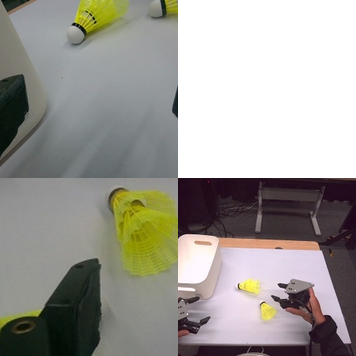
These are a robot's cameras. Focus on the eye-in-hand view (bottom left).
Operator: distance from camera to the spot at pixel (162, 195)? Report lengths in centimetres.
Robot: 23.0 centimetres
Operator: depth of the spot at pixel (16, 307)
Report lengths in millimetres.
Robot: 215 millimetres
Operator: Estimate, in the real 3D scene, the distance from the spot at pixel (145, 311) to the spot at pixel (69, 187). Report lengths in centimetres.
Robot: 17.6 centimetres
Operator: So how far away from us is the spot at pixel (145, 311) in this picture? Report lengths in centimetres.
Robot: 21.5 centimetres
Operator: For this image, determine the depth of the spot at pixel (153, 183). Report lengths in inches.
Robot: 12.8 inches
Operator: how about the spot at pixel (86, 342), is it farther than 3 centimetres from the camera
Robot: Yes
